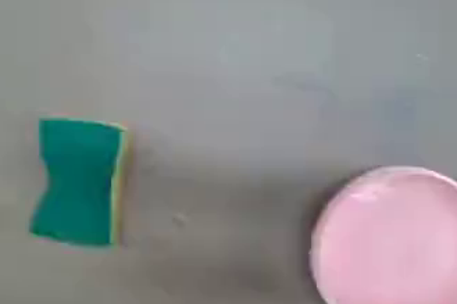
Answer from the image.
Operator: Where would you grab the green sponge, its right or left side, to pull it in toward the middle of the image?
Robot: right
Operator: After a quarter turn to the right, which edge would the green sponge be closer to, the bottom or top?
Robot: top
